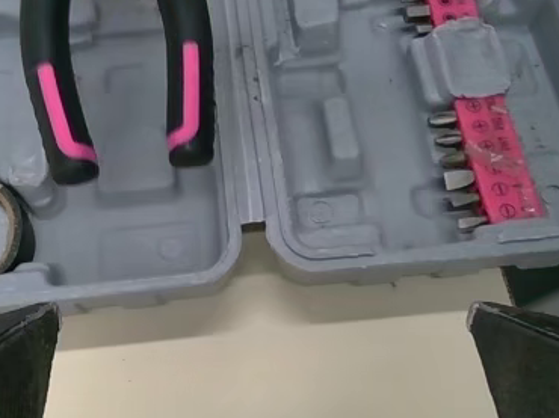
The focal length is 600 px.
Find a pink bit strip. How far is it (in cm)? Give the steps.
Location: (77, 150)
Edge pixels: (36, 70), (81, 159)
Apparent size = √((81 − 36)² + (159 − 70)²) = 100 px
True size ≈ 2.6 cm
Distance from the camera = focal length × true size ÷ apparent size = 600 × 2.6 ÷ 100 = 15.6 cm
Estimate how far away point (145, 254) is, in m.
0.193
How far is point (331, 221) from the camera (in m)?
0.193
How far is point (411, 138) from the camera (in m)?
0.205
